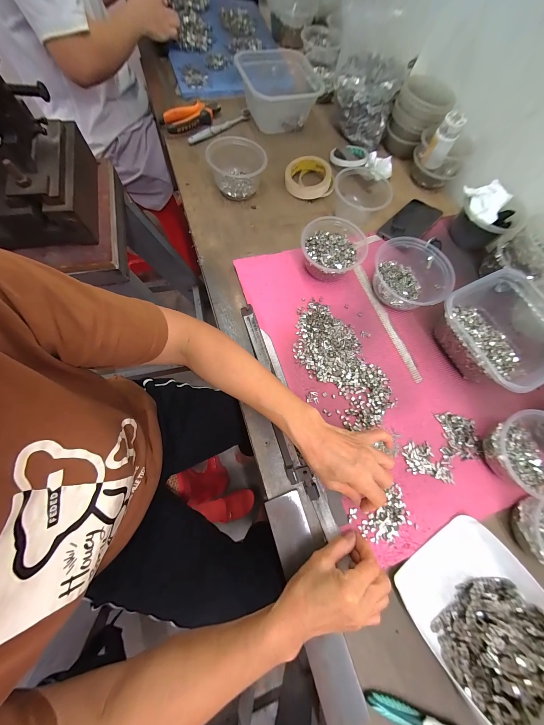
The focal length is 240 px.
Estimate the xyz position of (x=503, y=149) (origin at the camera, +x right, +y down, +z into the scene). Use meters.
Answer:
(0.470, -0.431, 0.486)

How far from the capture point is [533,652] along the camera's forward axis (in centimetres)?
27.5

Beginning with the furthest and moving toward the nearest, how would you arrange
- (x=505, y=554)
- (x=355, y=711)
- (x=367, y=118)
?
1. (x=367, y=118)
2. (x=505, y=554)
3. (x=355, y=711)

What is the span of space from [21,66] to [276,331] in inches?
35.91

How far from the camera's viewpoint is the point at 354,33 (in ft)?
1.58

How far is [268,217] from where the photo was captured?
1.642ft

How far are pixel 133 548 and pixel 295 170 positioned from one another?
0.84 meters

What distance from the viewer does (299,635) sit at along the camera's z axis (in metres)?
0.25

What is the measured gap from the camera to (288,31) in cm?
66.8

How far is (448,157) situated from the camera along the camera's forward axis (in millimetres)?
506

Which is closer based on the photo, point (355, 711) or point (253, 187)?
point (355, 711)

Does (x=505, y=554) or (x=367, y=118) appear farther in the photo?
(x=367, y=118)

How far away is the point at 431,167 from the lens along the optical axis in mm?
529

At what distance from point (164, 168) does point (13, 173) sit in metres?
0.54

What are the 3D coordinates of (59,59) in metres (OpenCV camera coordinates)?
(-0.463, -0.661, 0.535)

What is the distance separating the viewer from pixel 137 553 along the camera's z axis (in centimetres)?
45.7

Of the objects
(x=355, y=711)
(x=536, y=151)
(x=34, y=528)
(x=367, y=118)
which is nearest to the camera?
(x=34, y=528)

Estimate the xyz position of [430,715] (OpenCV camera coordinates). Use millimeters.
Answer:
(185, 411, 277)

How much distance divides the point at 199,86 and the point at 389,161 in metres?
0.49

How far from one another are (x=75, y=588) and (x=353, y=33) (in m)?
0.98

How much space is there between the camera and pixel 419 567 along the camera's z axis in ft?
1.05

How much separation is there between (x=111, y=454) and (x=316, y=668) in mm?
349

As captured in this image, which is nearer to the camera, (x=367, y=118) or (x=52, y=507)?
(x=52, y=507)
